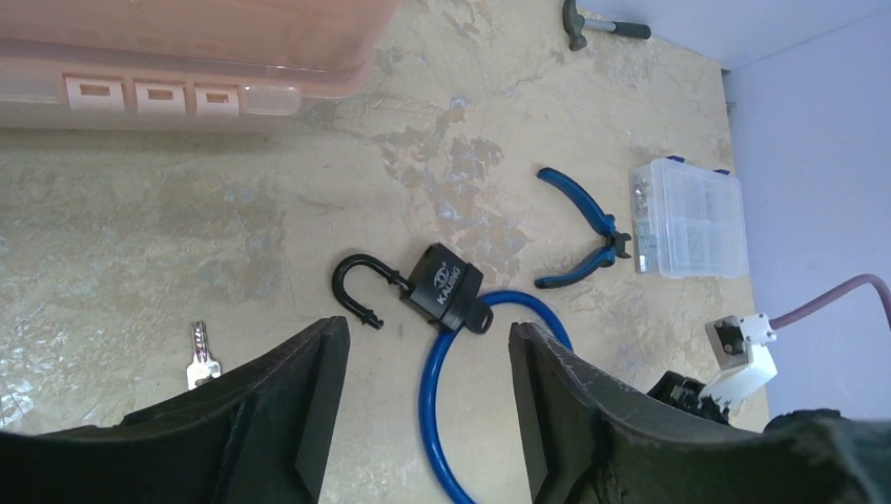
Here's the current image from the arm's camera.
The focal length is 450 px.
If the camera were pointing due north, would the key located at (x=195, y=370) be east or west of the small black padlock located at (x=440, y=288)?
Options: east | west
west

To get the small black padlock located at (x=440, y=288) sliding away from the key located at (x=195, y=370), which side of it do I hit, left or right, camera view?
Options: left | right
left

After rotating the image 180 degrees, would the small black padlock located at (x=440, y=288) be shown lower than the key located at (x=195, y=370)?
Options: yes | no
yes

